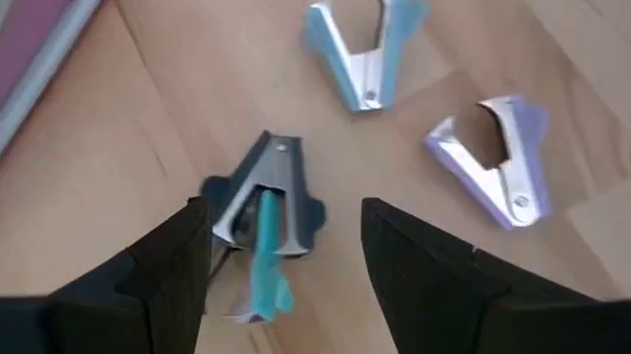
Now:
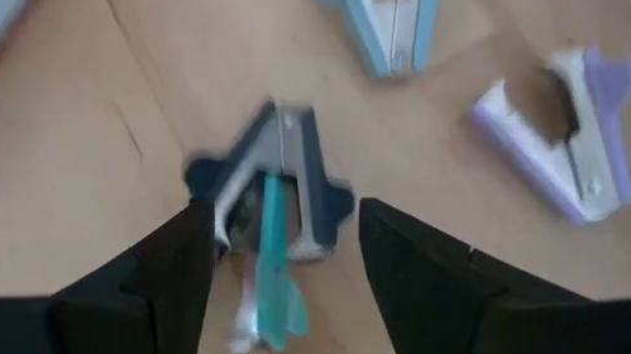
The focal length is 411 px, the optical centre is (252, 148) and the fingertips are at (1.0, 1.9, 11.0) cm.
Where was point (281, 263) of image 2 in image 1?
[271, 257]
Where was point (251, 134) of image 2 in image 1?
[251, 157]
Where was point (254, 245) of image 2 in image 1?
[252, 244]
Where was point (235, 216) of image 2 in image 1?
[238, 223]
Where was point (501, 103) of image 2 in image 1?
[448, 135]
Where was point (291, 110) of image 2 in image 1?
[283, 137]
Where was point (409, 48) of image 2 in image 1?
[376, 90]
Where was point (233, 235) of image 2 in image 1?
[237, 237]
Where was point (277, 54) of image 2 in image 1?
[272, 92]
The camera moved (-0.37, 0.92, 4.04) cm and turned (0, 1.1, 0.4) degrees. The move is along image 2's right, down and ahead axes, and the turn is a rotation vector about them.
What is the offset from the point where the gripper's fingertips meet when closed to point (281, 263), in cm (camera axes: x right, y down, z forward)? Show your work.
Match in image 1: (271, 257)
Lens distortion: small
With the camera's turn undone = (271, 257) rotated by (0, -1.1, -0.4) degrees = (264, 257)
Parallax in x = 264 - 281 = -17 px
Pixels from centre = 264 - 252 = 12 px
Depth = (focal length * move right - pixels from centre * move ahead) / parallax = (411 * (-0.37) - 12 * 4.04) / (-17) = (-152.07 - 48.48) / (-17) = -200.55 / (-17) = 11.8 cm
Right of the camera = (x - centre x) * depth / focal length = (281 - 252) * 11.8 / 411 = 0.8 cm
Down from the camera = (y - centre y) * depth / focal length = (263 - 148) * 11.8 / 411 = 3.3 cm
From the fingertips = (right, down, depth) - fingertips = (0.8, 3.3, 11.8) - (1.0, 1.9, 11.0) = (-0.2, 1.4, 0.8) cm
Would closing now pinch that exact spot? maybe
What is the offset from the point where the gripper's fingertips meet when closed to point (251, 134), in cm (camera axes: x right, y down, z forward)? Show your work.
Match in image 1: (251, 157)
Lens distortion: small
With the camera's turn undone = (251, 157) rotated by (0, -1.1, -0.4) degrees = (243, 157)
Parallax in y = 157 - 134 = 23 px
Pixels from centre = 157 - 148 = 9 px
Depth = (focal length * move down - pixels from centre * move ahead) / parallax = (411 * 0.92 - 9 * 4.04) / 23 = (378.12 - 36.36) / 23 = 341.76 / 23 = 14.9 cm
Right of the camera = (x - centre x) * depth / focal length = (251 - 252) * 14.9 / 411 = 0.0 cm
Down from the camera = (y - centre y) * depth / focal length = (134 - 148) * 14.9 / 411 = -0.5 cm
From the fingertips = (right, down, depth) - fingertips = (0.0, -0.5, 14.9) - (1.0, 1.9, 11.0) = (-1.0, -2.4, 3.9) cm
Would closing now pinch that exact spot? no
